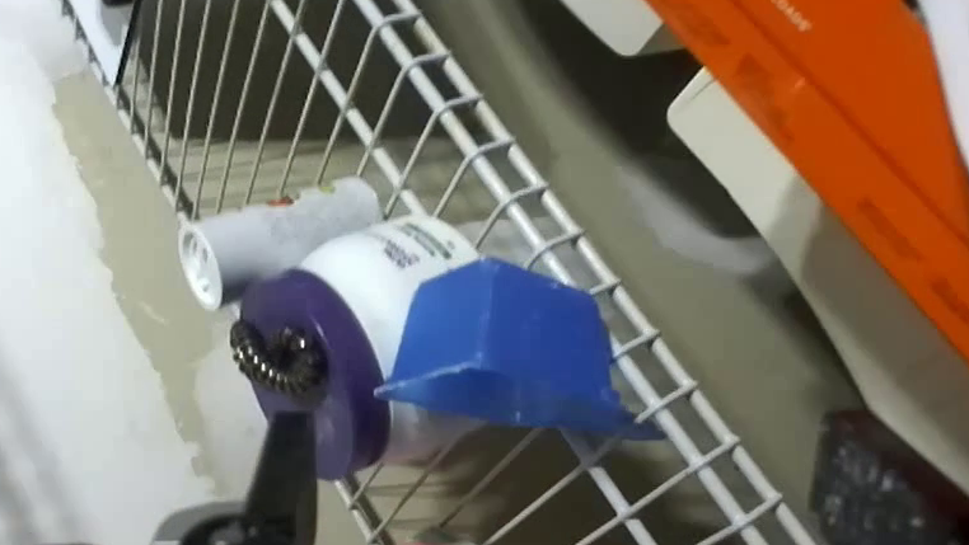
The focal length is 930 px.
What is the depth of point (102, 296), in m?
0.661
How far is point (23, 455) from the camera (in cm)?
59.1
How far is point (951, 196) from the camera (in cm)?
25.9
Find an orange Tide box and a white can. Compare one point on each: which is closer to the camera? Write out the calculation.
Orange Tide box: pixel (939, 12), depth ≈ 23.6 cm
White can: pixel (254, 240), depth ≈ 41.1 cm
Compare the depths: 23.6 < 41.1
Closer to the camera: orange Tide box
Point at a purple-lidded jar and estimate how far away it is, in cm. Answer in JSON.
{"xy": [289, 301], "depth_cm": 36.5}
